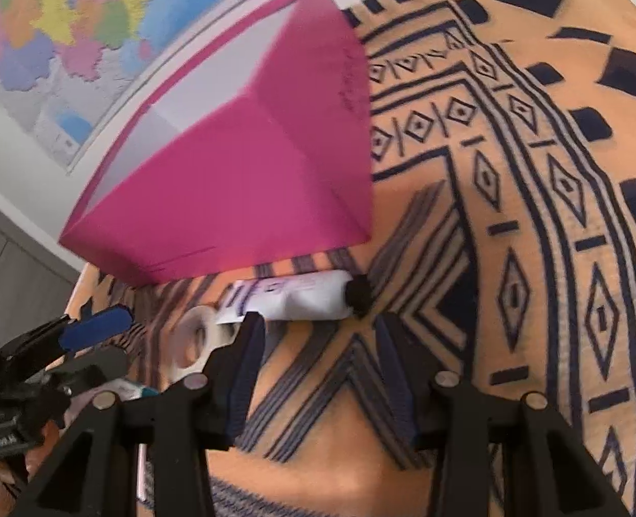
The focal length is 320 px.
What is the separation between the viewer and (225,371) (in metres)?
0.083

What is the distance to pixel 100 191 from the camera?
0.966 feet

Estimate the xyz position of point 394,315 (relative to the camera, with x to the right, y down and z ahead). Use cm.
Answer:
(2.9, 2.2, 11.5)

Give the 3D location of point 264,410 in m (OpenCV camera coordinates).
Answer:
(-0.028, 0.081, 0.152)

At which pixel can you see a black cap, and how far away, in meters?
(358, 296), 0.143 meters

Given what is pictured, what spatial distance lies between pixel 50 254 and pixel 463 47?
5.413ft

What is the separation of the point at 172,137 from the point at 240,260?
29.7 centimetres

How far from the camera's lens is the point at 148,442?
6.2 centimetres

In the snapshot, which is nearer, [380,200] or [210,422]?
[210,422]

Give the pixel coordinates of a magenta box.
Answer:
(250, 187)

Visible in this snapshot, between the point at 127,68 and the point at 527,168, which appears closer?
the point at 527,168

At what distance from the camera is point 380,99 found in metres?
0.239

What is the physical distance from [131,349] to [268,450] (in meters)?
0.193

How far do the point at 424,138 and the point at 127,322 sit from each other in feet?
0.754

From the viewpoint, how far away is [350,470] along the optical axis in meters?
0.112

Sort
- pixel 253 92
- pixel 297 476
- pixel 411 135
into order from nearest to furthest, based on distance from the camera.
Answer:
pixel 253 92 < pixel 297 476 < pixel 411 135

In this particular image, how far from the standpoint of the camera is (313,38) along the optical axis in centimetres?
15.7

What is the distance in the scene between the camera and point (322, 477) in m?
0.116

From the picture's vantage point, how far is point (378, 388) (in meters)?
0.128
